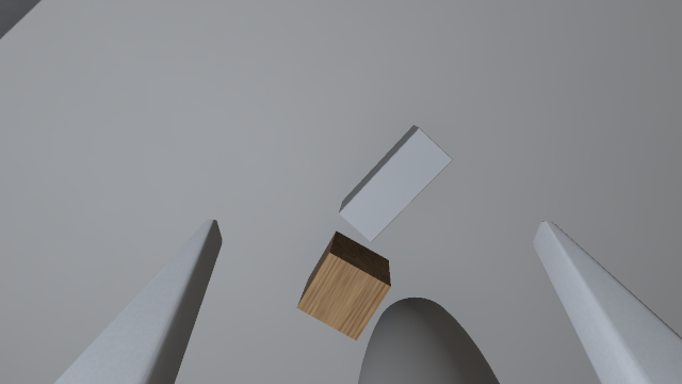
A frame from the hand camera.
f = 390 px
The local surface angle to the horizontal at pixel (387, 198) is 0 degrees.
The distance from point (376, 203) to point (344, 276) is 2.1 in.
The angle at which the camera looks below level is 77 degrees.
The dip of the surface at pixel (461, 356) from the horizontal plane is 88 degrees.
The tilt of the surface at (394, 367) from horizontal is 88 degrees.
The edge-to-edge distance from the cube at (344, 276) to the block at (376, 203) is 0.7 in.
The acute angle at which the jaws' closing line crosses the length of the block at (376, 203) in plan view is 48 degrees.
